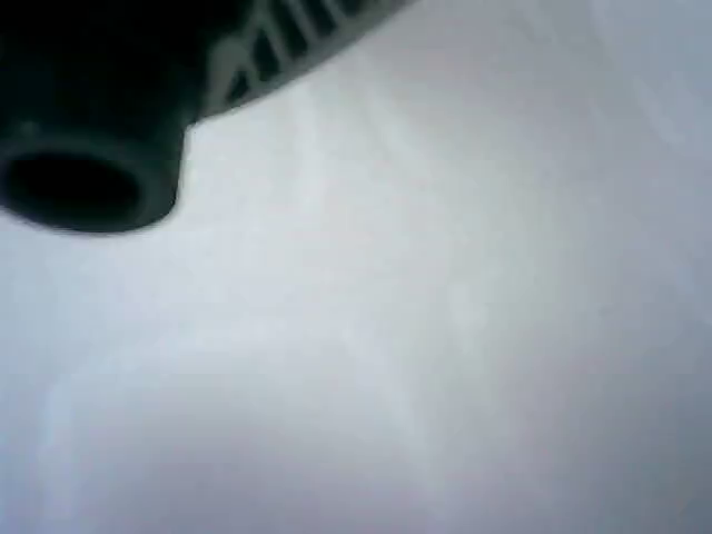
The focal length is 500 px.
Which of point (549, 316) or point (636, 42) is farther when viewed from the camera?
point (549, 316)

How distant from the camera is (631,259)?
0.636ft

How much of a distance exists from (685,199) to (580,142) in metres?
0.046

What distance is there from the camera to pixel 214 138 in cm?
17.7

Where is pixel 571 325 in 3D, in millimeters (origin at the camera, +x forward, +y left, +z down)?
(213, -93, 28)

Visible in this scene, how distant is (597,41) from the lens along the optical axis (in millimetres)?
154

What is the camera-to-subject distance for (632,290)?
201 mm

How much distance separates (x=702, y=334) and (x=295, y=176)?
0.583 ft

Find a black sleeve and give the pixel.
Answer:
[89,146]

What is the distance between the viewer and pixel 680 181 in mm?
176

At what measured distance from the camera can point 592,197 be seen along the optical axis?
18.2 cm

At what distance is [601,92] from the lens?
0.532 ft

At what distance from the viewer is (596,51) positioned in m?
0.156

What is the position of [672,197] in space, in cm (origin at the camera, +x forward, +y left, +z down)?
(18.0, -11.4, -2.2)

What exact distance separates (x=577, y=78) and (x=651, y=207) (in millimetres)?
57
